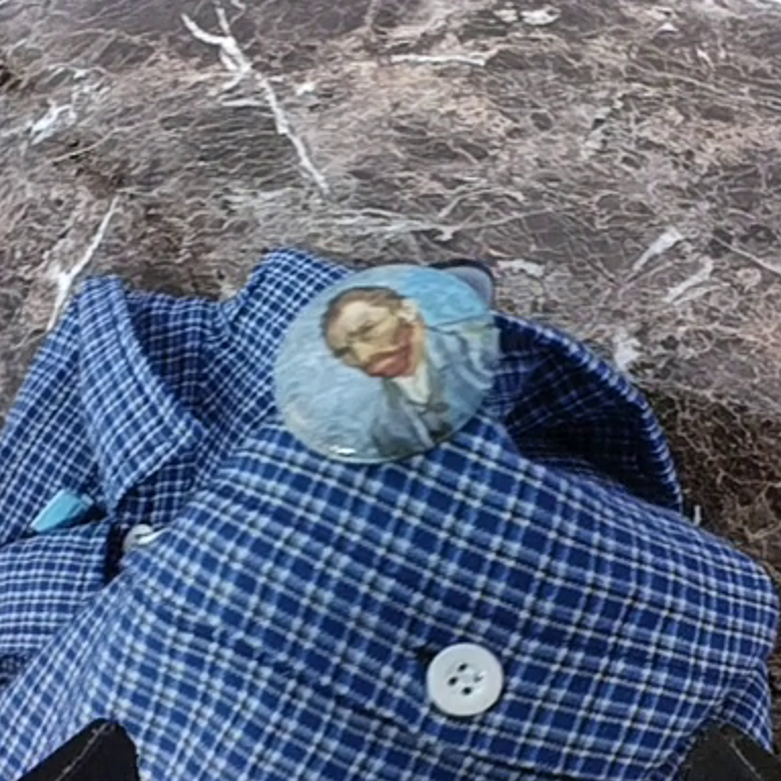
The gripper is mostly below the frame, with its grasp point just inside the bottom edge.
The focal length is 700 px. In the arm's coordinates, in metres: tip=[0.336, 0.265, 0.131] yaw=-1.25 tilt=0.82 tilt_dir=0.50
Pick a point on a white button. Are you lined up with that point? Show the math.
White button: pixel (465, 678)
Going straight down, the gripper lands at: (450, 745)
Error right in the picture ~ 0.003 m
Error up in the picture ~ 0.014 m
Picture right, in the arm's axes = (cos(yaw), sin(yaw)) = (cos(-1.25), sin(-1.25)) = (0.315, -0.949)
Picture up, in the arm's axes = (-sin(yaw), cos(yaw)) = (0.949, 0.315)
Move = error right * picture right + error up * picture up = 0.003 * (0.315, -0.949) + 0.014 * (0.949, 0.315) = (0.014, 0.002) m
Goal = tip + move = (0.336, 0.265) + (0.014, 0.002) = (0.350, 0.267) m
Distance to move = sqrt(0.014**2 + 0.002**2) = 0.014 m
Lined up (within 0.02 m)? 0.014 < 0.02, so yes
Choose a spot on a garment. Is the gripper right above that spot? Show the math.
Garment: pixel (257, 643)
Going straight down, the gripper lands at: (450, 745)
Error right in the picture ~ -0.035 m
Error up in the picture ~ 0.020 m
Picture right, in the arm's axes = (cos(yaw), sin(yaw)) = (cos(-1.25), sin(-1.25)) = (0.315, -0.949)
Picture up, in the arm's axes = (-sin(yaw), cos(yaw)) = (0.949, 0.315)
Move = error right * picture right + error up * picture up = -0.035 * (0.315, -0.949) + 0.020 * (0.949, 0.315) = (0.008, 0.040) m
Goal = tip + move = (0.336, 0.265) + (0.008, 0.040) = (0.344, 0.305) m
Distance to move = sqrt(0.008**2 + 0.040**2) = 0.041 m
Lined up (within 0.02 m)? 0.041 >= 0.02, so no
